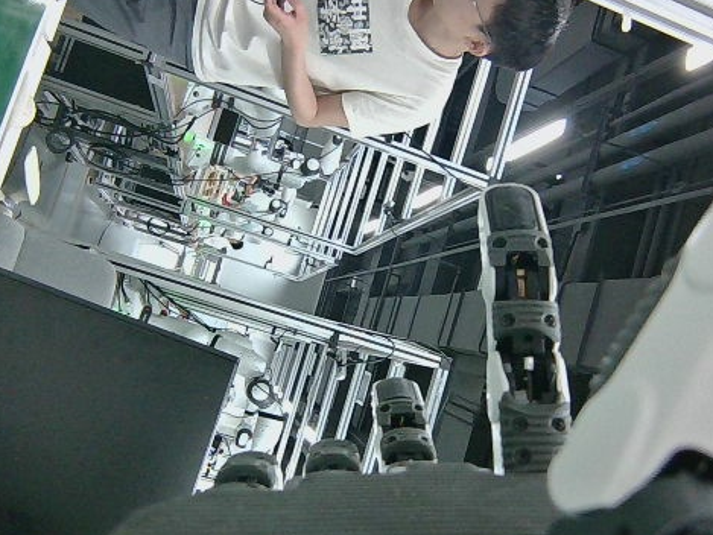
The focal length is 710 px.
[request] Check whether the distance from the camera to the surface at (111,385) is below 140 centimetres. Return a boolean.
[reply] true
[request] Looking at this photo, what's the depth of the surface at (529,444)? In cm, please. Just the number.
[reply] 16.2
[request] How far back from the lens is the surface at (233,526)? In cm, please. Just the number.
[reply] 8.5
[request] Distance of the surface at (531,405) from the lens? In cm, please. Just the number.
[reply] 16.7
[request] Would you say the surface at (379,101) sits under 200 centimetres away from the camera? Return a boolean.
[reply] true
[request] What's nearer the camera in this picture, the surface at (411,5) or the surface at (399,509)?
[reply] surface at (399,509)
